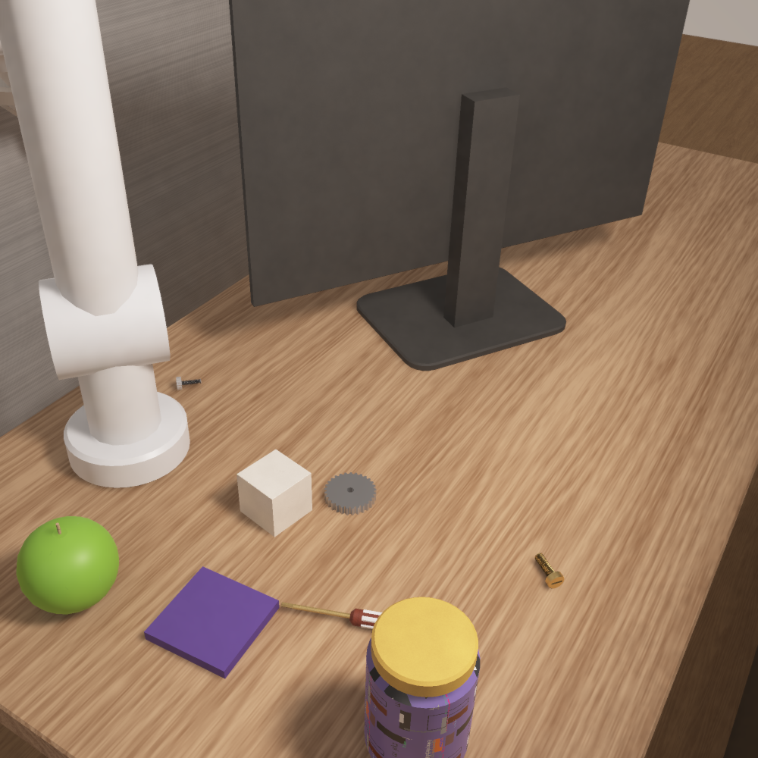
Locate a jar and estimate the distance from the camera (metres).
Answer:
(421, 681), 0.520 metres

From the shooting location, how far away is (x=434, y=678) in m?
0.522

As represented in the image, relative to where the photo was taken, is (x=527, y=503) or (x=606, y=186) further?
(x=606, y=186)

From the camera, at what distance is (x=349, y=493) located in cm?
79.8

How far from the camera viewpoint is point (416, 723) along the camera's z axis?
0.538m

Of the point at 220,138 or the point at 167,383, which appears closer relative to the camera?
the point at 167,383

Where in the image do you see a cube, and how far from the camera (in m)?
(274, 492), 0.742 m

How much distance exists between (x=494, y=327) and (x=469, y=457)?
0.751ft

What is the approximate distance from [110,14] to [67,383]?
525 millimetres

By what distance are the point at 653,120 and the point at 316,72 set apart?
17.72 inches

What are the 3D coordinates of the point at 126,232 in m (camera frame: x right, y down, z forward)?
(-0.205, -0.119, 0.701)

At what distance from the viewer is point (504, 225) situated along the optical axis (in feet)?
3.318

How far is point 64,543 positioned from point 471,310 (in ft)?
1.795

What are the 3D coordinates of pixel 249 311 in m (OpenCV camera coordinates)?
(-0.159, -0.084, 1.064)

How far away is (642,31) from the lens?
0.951 metres

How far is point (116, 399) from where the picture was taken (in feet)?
2.535

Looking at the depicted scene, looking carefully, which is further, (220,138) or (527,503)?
(220,138)

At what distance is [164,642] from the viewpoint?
661mm

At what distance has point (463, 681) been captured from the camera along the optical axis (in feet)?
1.744
